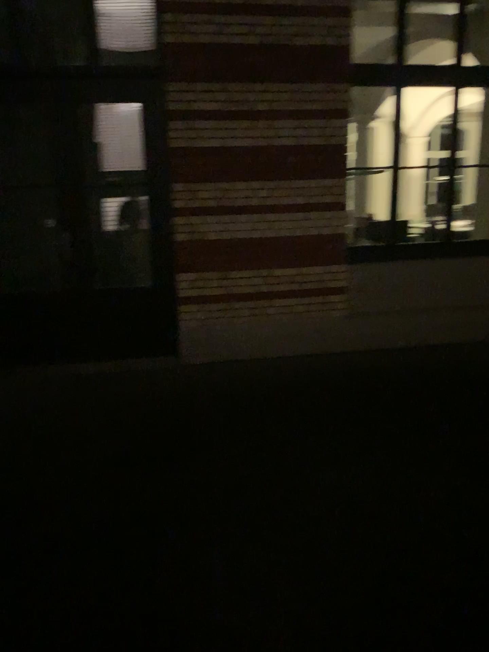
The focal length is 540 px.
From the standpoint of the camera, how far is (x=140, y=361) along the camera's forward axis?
4.91 meters

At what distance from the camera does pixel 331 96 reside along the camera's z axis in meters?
4.57

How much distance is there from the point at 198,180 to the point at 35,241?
4.97ft

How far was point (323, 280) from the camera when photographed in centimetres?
495

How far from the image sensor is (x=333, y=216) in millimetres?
4816

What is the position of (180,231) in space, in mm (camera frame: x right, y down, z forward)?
(-543, -754, 4676)

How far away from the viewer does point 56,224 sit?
468cm

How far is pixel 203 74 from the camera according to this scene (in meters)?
4.39

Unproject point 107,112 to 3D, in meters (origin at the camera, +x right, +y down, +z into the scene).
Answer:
(-1.15, -1.74, 4.53)

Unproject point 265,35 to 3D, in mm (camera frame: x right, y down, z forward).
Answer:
(175, -2308, 4398)

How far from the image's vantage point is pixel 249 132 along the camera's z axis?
4551mm

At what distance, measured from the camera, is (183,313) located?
4.82 meters

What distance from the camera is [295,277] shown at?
193 inches

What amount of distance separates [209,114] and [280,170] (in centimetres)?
76
